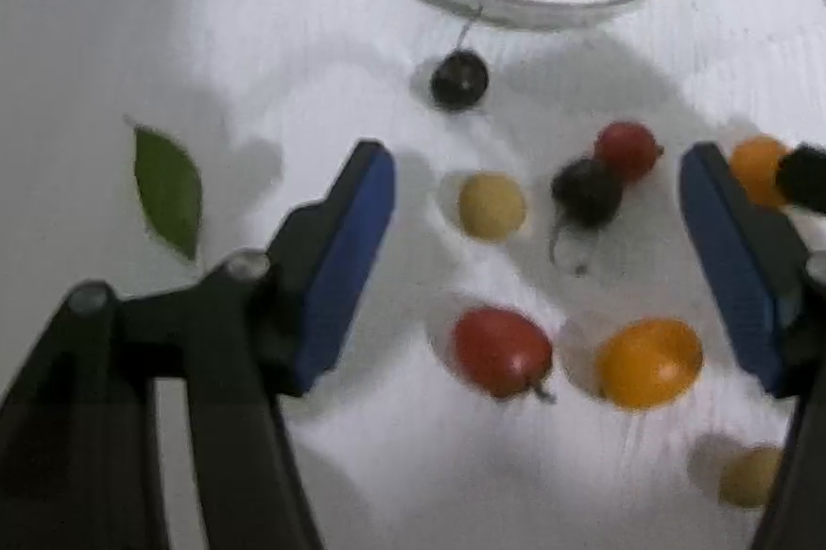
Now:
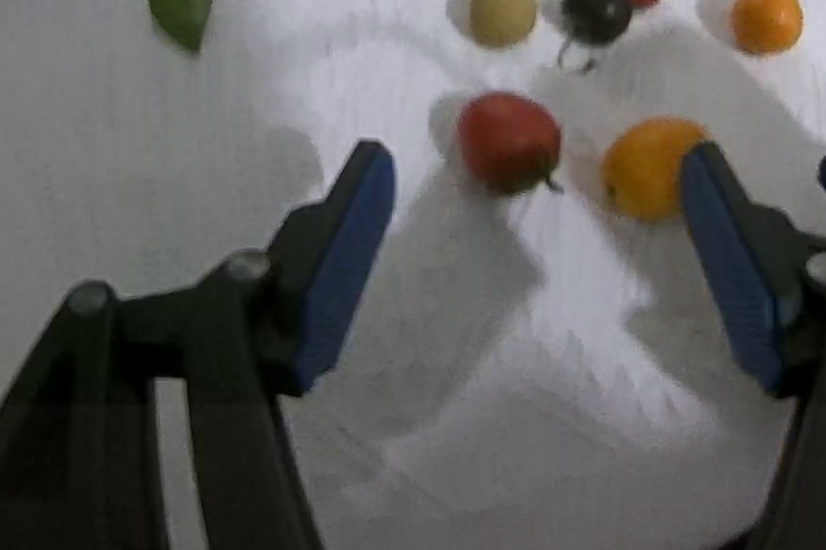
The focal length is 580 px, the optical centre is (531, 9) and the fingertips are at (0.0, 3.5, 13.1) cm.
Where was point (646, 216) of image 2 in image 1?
[640, 405]
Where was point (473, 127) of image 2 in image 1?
[466, 340]
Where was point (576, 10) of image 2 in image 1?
[567, 196]
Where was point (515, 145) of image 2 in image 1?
[507, 361]
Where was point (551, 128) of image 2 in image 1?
[543, 341]
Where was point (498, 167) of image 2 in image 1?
[491, 379]
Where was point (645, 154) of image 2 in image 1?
[635, 353]
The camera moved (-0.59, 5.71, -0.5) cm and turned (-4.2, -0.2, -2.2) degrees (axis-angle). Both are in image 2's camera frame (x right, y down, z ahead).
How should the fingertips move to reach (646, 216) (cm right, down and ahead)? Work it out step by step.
Same point in image 1: (640, 405)
Lens distortion: too large to triangulate
Depth by eye ≈ 16.9 cm
Right of the camera ≈ 3.6 cm
Down from the camera ≈ 6.4 cm
From the fingertips = (right, down, depth) - fingertips = (3.6, 6.4, 16.9) - (0.0, 3.5, 13.1) = (3.6, 2.9, 3.8) cm
Between the fingers? no
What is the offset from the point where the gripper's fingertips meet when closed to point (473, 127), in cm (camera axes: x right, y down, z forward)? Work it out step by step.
Same point in image 1: (466, 340)
Lens distortion: too large to triangulate
Depth by eye ≈ 16.8 cm
Right of the camera = (x - centre x) × depth / focal length = (473 - 531) × 16.8 / 580 = -1.7 cm
Down from the camera = (y - centre y) × depth / focal length = (127 - 9) × 16.8 / 580 = 3.4 cm
From the fingertips = (right, down, depth) - fingertips = (-1.7, 3.4, 16.8) - (0.0, 3.5, 13.1) = (-1.7, -0.1, 3.7) cm
Between the fingers? no
